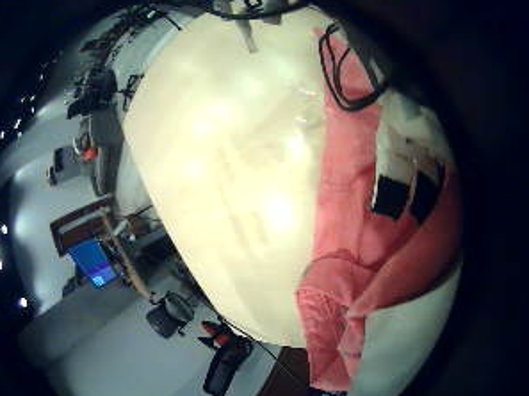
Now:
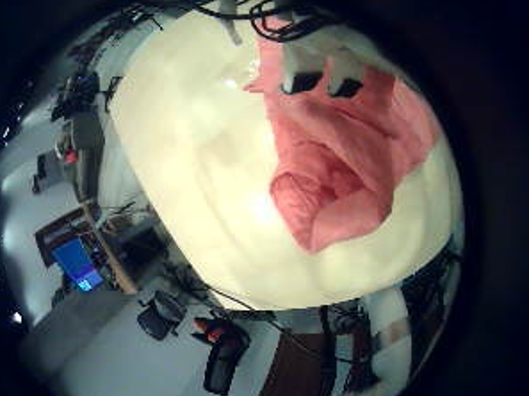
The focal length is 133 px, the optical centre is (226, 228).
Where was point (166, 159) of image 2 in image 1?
[189, 213]
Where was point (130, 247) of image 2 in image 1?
[146, 246]
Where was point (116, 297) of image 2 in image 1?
[128, 293]
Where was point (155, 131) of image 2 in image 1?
[176, 178]
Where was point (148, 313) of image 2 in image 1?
[158, 311]
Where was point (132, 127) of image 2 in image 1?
[150, 161]
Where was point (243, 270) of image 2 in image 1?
[256, 317]
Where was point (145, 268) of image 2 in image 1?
[157, 268]
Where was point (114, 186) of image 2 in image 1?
[133, 186]
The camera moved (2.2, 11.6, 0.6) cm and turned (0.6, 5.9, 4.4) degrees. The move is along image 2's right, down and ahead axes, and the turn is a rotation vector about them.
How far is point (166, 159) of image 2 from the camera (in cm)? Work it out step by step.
Match in image 1: (189, 213)
Lens distortion: too large to triangulate
Estimated depth ≈ 23.0 cm
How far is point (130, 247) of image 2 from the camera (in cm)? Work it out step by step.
Match in image 1: (146, 246)
Lens distortion: too large to triangulate
Estimated depth ≈ 167.4 cm
